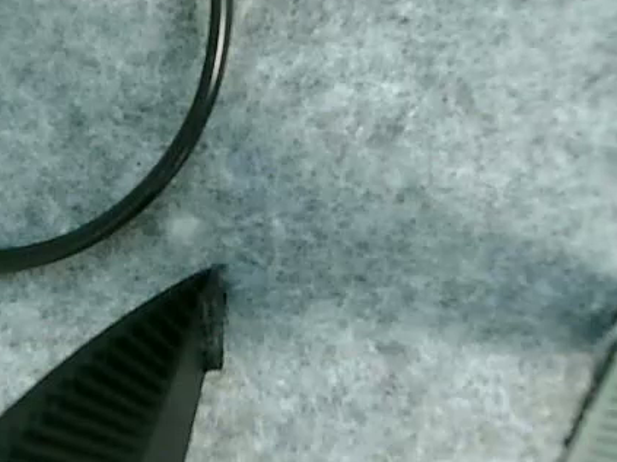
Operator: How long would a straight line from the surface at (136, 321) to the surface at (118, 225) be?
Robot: 0.024 metres
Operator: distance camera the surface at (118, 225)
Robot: 0.126 metres
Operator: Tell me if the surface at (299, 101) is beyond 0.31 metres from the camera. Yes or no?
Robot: No
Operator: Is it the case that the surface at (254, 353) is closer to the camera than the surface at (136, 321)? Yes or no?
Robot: No
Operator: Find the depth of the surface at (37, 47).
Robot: 0.123 metres
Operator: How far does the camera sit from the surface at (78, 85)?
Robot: 0.125 metres
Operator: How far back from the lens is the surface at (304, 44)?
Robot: 0.122 metres
